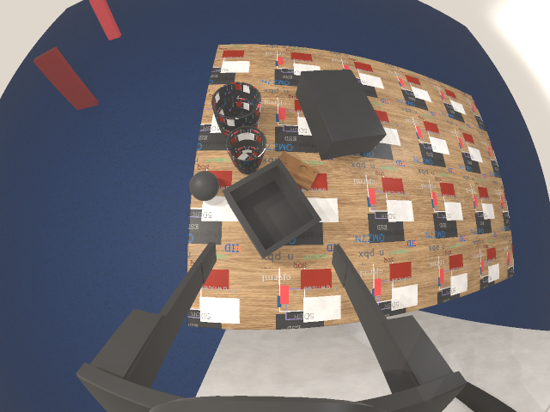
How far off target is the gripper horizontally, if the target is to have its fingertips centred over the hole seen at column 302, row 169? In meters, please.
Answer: 0.194
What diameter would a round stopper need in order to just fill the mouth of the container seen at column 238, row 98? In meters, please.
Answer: 0.087
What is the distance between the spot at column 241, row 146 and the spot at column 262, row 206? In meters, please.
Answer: 0.126
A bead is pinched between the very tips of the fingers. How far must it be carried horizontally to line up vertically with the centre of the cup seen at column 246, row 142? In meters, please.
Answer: 0.193
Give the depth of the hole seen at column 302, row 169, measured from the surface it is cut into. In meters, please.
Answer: 0.006
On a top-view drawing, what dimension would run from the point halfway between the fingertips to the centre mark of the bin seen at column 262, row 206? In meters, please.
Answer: 0.083
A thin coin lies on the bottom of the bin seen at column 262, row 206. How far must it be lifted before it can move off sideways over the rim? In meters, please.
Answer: 0.073
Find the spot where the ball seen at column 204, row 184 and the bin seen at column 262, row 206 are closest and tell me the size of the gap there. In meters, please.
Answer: 0.022
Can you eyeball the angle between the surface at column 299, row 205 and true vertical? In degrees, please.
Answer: 1
